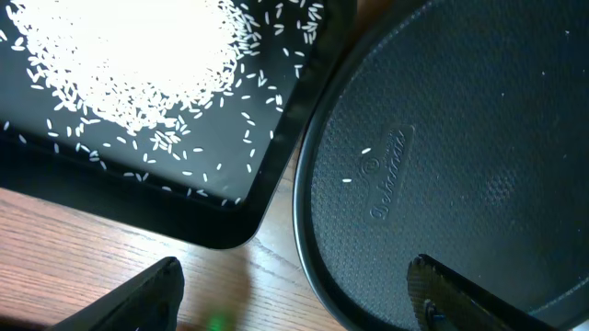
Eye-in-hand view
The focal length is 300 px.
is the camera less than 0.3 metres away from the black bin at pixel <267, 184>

Yes

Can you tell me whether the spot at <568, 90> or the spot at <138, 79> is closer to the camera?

The spot at <138, 79> is nearer.

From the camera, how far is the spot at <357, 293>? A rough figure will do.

Looks like 0.27 metres.

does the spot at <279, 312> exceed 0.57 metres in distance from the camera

No

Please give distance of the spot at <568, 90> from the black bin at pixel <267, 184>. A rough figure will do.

~0.24 metres

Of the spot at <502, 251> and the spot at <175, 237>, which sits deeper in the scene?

The more distant is the spot at <502, 251>.

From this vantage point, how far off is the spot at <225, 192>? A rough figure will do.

It's 0.23 metres away.

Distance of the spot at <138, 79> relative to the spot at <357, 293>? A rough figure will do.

approx 0.25 metres

